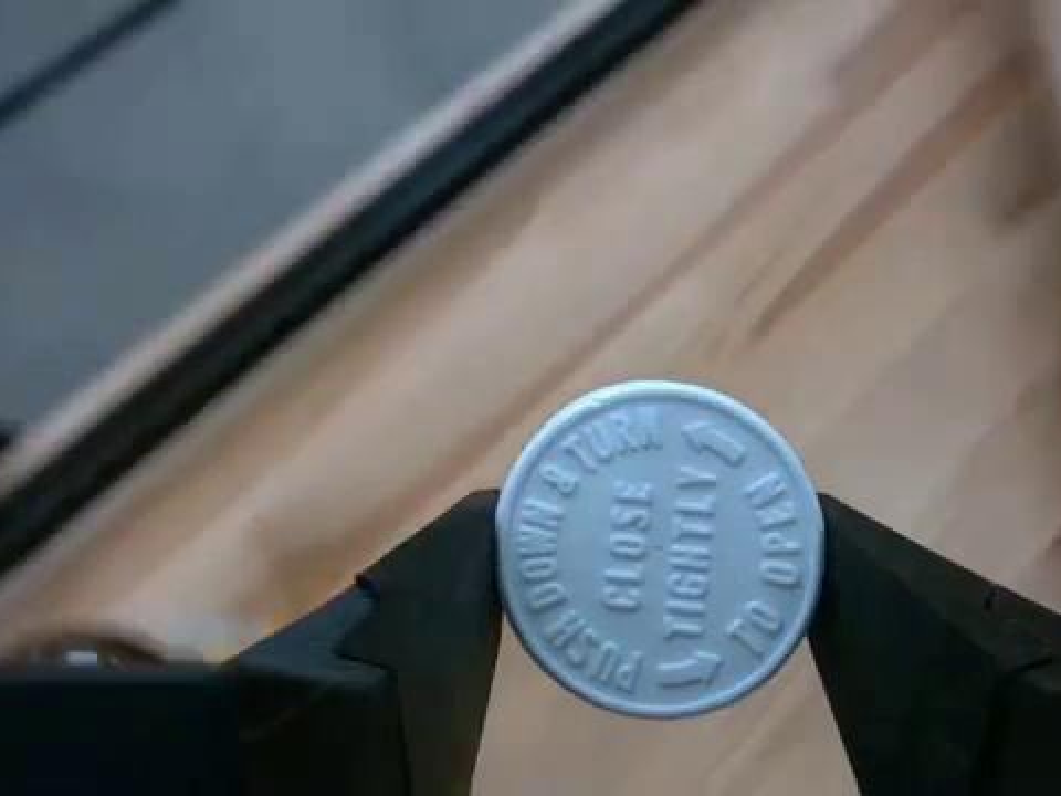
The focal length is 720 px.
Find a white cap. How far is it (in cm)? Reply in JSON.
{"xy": [659, 518], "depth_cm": 9.4}
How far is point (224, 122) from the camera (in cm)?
132.9
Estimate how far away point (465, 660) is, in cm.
8.2
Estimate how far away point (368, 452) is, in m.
0.302
